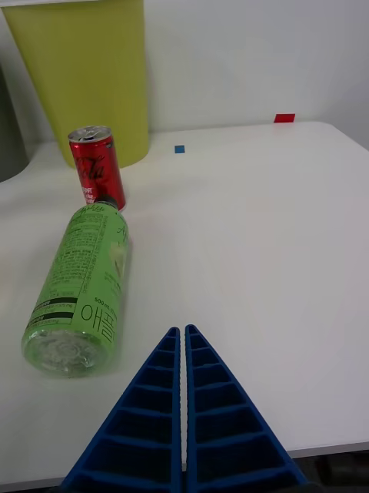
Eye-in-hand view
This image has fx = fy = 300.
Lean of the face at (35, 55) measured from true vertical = 9 degrees
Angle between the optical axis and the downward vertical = 50 degrees
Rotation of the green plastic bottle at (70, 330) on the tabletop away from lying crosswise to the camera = 90 degrees
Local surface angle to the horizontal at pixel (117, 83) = 83 degrees
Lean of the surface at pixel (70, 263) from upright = 87 degrees
